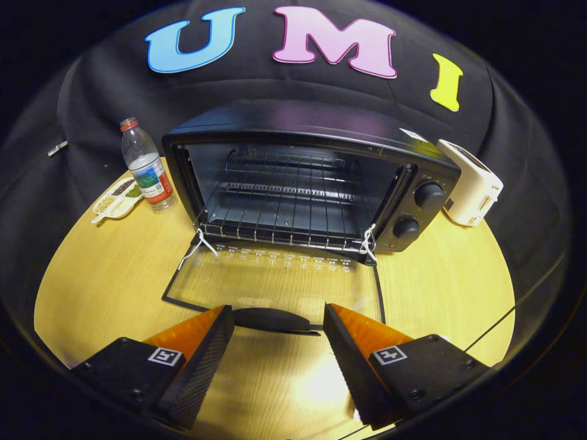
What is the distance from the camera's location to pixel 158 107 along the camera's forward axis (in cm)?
44.1

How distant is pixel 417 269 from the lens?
0.872 feet

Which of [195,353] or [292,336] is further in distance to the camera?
[292,336]

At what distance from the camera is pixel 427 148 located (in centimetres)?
17.9

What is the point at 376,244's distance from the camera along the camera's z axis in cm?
25.4

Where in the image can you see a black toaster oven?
(306, 177)

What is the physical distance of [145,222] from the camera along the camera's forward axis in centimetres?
30.1

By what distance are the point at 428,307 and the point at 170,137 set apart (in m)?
0.416

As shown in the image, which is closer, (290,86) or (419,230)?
(419,230)

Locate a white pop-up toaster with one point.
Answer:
(471,181)

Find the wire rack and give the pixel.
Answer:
[281, 211]

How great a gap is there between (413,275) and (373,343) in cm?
23.1

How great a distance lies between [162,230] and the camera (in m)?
0.292

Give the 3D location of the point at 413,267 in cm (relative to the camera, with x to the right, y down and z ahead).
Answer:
(19.8, 8.8, 26.9)

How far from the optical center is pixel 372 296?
23.4cm

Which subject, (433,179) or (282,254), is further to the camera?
(282,254)

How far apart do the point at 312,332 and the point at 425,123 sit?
80.8 cm

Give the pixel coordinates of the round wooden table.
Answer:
(92,288)

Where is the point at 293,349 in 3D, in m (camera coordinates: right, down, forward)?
(0.003, 0.173, 0.181)

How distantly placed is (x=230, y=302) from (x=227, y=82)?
2.124 ft

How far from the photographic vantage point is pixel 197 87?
417 millimetres

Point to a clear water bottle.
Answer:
[148, 165]
